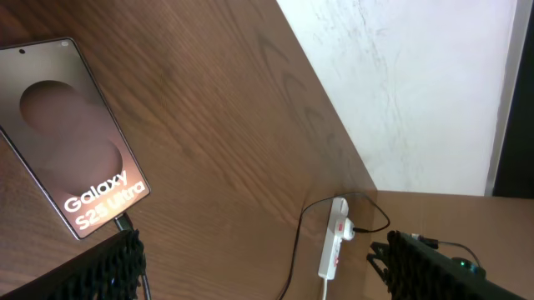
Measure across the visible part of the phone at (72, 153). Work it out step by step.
True size ≈ 15.9 cm
Edges: (17, 46), (107, 221)
Size in pixels = √((107 − 17)² + (221 − 46)²) = 197 px
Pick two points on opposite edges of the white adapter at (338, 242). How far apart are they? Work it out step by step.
True size ≈ 19.9 cm
Edges: (331, 279), (346, 202)
Size in pixels = √((346 − 331)² + (279 − 202)²) = 78 px
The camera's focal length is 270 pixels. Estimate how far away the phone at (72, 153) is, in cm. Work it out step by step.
Distance from the camera = focal length × true size ÷ size in pixels = 270 × 15.9 ÷ 197 = 21.8 cm
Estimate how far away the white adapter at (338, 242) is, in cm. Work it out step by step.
Distance from the camera = focal length × true size ÷ size in pixels = 270 × 19.9 ÷ 78 = 68.9 cm
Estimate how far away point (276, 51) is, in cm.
50.7
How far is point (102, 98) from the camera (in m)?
0.249
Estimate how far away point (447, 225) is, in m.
0.952
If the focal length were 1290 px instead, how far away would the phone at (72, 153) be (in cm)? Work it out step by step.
Distance from the camera = focal length × true size ÷ size in pixels = 1290 × 15.9 ÷ 197 = 104.1 cm
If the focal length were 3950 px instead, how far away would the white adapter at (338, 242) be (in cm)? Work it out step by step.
Distance from the camera = focal length × true size ÷ size in pixels = 3950 × 19.9 ÷ 78 = 1007.8 cm
